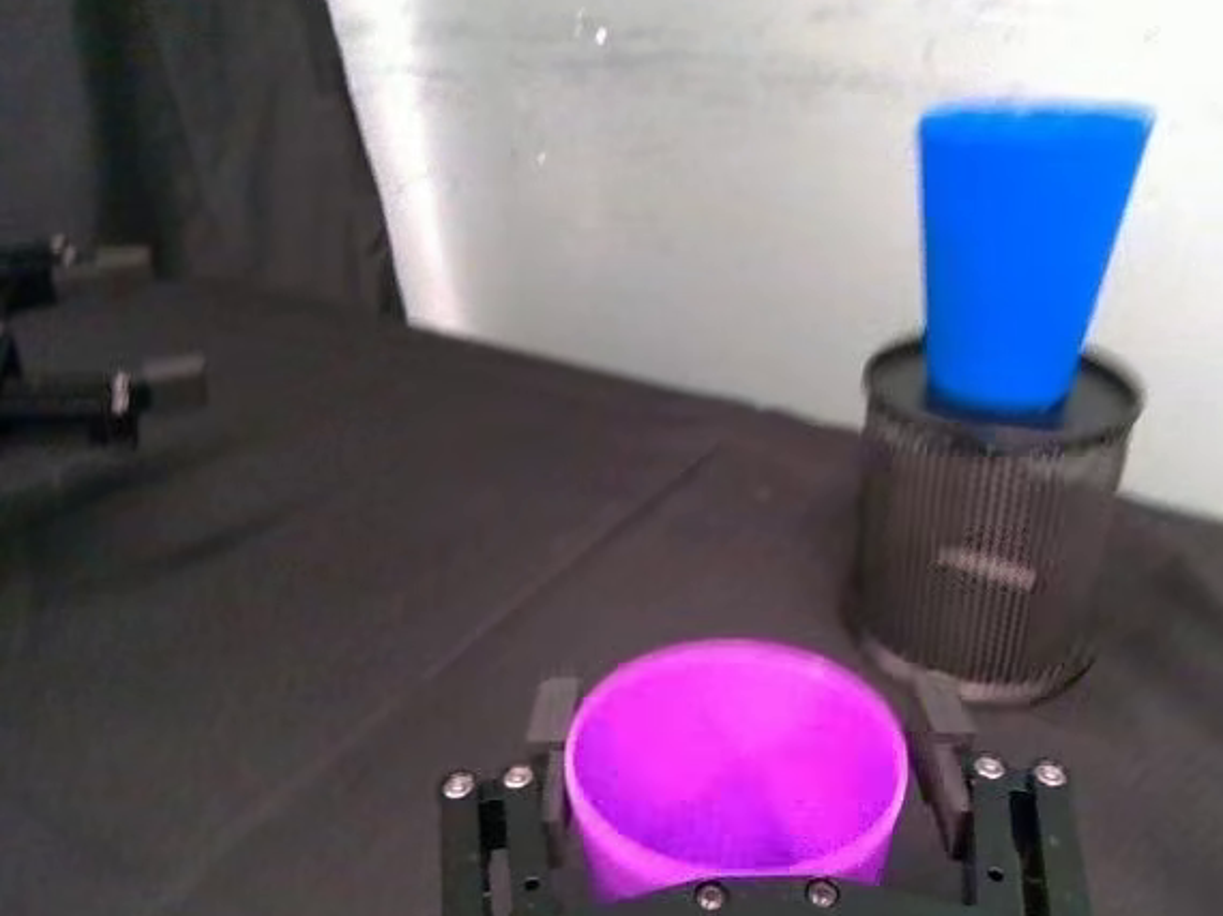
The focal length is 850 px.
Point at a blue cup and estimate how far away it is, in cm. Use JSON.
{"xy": [1026, 185], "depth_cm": 21.8}
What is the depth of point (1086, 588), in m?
0.27
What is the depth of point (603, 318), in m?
0.91
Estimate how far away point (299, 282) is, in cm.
87.5
